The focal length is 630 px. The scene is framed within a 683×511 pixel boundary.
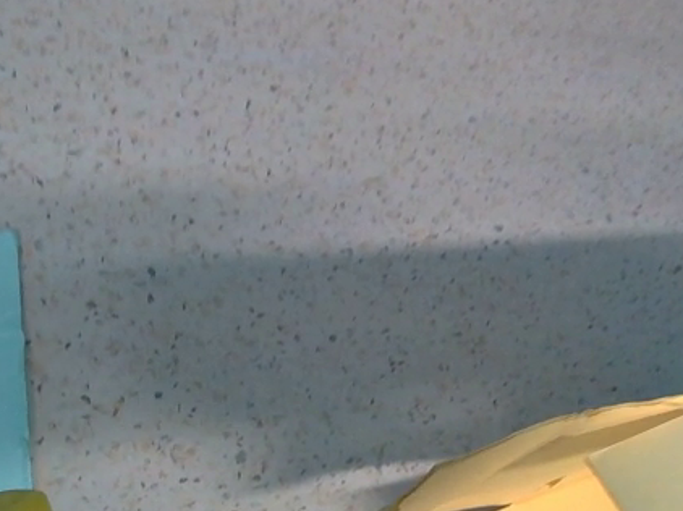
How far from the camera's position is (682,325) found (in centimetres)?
32.3

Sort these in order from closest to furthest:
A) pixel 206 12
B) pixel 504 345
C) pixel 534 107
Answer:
pixel 504 345 < pixel 206 12 < pixel 534 107

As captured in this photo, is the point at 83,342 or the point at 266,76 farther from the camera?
the point at 266,76

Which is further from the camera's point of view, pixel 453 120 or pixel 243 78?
pixel 453 120

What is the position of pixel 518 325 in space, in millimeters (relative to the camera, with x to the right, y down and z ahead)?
(84, 34, 296)

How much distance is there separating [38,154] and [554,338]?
0.811 feet

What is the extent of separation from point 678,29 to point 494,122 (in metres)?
0.203

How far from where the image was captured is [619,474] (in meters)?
0.134

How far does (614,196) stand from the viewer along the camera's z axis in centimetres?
35.5

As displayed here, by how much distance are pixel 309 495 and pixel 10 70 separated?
0.229 meters

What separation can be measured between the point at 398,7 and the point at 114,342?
259 millimetres

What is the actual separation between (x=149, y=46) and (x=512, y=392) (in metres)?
0.241

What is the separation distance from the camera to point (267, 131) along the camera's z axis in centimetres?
31.3

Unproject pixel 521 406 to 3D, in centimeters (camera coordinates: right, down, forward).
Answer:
(8.1, 6.8, 27.6)

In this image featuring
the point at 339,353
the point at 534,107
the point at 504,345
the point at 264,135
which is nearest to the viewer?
the point at 339,353

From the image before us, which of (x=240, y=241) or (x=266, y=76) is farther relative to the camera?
(x=266, y=76)

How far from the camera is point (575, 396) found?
285mm

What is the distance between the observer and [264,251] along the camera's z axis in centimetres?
28.0

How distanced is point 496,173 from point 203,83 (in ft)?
0.517

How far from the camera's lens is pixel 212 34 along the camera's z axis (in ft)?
1.095

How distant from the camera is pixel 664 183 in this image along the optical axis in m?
0.371

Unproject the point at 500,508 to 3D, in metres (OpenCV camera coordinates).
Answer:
(0.063, 0.100, 0.240)

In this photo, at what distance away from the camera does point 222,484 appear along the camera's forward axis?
22.9 cm
